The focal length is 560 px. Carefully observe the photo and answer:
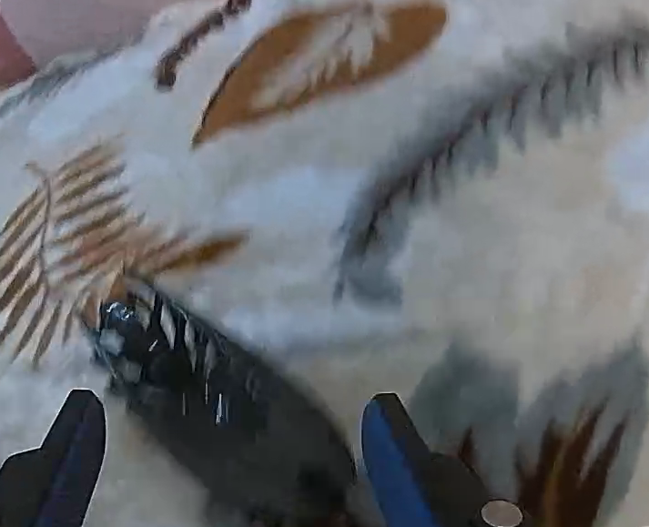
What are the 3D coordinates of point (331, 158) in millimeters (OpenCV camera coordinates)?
(4, -47, 251)

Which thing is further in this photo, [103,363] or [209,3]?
[209,3]

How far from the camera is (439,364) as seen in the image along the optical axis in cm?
17.9

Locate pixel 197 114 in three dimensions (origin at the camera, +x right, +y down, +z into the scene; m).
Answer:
(-0.070, -0.084, 0.301)

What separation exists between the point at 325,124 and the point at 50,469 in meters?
0.217

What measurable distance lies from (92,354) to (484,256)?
0.521 ft

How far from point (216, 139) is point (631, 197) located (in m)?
0.200

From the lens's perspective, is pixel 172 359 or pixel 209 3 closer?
pixel 172 359

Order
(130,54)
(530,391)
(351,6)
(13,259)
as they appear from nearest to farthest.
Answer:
1. (530,391)
2. (13,259)
3. (351,6)
4. (130,54)

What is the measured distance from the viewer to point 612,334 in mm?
165

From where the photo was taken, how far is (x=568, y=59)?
0.248 m

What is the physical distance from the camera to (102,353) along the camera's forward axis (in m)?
0.210

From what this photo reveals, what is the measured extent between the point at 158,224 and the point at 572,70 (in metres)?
0.214

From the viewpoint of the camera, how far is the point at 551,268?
0.611 feet

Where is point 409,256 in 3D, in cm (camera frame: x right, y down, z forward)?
(3.2, -0.3, 20.8)

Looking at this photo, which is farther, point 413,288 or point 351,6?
point 351,6

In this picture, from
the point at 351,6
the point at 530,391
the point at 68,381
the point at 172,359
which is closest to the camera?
the point at 530,391

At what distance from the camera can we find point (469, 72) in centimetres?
26.4

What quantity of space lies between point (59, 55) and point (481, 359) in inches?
19.01

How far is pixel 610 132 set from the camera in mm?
213

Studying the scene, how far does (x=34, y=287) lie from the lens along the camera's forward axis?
0.833 ft

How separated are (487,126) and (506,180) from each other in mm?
34

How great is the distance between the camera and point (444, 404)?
171 mm
